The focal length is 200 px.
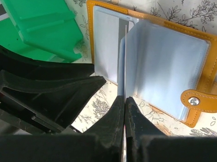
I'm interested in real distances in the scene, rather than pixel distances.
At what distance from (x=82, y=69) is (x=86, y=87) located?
3.5cm

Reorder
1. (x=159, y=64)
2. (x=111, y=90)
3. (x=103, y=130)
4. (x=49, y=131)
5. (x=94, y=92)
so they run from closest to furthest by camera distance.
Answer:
(x=103, y=130), (x=159, y=64), (x=49, y=131), (x=94, y=92), (x=111, y=90)

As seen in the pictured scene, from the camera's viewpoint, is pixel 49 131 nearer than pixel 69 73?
Yes

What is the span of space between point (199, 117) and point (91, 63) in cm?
15.6

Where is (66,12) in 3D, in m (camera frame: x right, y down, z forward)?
(-0.054, -0.089, 0.260)

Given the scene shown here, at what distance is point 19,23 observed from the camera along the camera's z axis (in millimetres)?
218

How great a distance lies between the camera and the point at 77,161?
0.104 feet

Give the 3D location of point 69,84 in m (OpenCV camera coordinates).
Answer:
(-0.043, 0.004, 0.228)

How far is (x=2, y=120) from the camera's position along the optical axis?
21.4 cm

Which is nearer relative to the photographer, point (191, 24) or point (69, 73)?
point (191, 24)

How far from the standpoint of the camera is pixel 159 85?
0.21 metres

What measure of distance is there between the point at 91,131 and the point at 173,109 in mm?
145

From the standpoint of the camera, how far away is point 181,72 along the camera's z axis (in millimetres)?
184

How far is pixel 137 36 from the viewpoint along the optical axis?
192 mm

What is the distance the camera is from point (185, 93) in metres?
0.17

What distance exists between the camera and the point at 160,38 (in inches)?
7.27

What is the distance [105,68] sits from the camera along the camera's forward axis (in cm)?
25.8

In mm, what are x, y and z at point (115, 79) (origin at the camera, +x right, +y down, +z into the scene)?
(10, -2, 253)

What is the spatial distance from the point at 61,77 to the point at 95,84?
0.05 m

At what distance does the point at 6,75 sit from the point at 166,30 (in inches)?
5.96

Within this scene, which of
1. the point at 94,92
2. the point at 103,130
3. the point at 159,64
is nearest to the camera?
the point at 103,130

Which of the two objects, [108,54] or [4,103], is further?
[108,54]

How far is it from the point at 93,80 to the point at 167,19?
114mm
